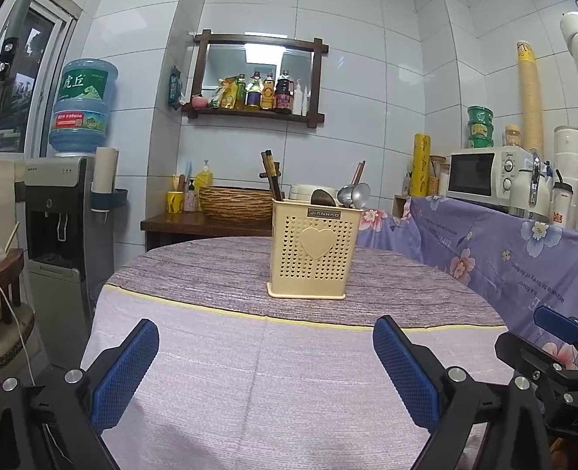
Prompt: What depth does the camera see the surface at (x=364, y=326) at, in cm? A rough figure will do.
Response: Approx. 36 cm.

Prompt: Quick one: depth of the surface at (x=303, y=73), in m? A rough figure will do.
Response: Approx. 1.35 m.

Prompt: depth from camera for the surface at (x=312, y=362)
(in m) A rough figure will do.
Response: Approx. 0.27 m.

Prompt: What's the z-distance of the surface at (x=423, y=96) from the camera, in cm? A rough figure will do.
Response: Approx. 144 cm.

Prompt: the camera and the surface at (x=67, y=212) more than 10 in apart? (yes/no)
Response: Yes.

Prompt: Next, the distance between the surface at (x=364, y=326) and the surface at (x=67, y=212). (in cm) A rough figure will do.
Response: Approx. 97 cm.

